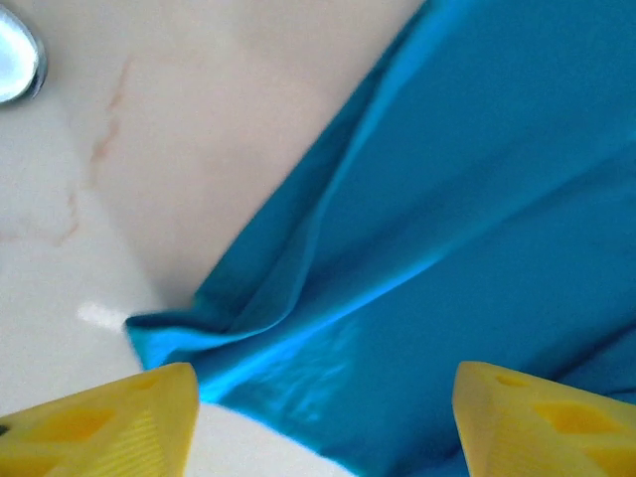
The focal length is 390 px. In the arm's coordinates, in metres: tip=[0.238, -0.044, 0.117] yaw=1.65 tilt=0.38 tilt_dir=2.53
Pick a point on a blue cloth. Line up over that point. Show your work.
Blue cloth: at (447, 199)
Going straight down, the gripper lands at: (274, 282)
Offset right in the picture ≈ 0.090 m
Offset up in the picture ≈ 0.036 m
Picture right, in the arm's axes = (cos(yaw), sin(yaw)) = (cos(1.65), sin(1.65)) = (-0.079, 0.997)
Picture up, in the arm's axes = (-sin(yaw), cos(yaw)) = (-0.997, -0.079)
Move = offset right × picture right + offset up × picture up = 0.090 × (-0.079, 0.997) + 0.036 × (-0.997, -0.079) = (-0.043, 0.087) m
Target = tip + move = (0.238, -0.044) + (-0.043, 0.087) = (0.195, 0.043) m
Length of the move = √((-0.043)² + 0.087²) = 0.097 m
Already lined up (within 0.02 m)? 0.097 ≥ 0.02, so no
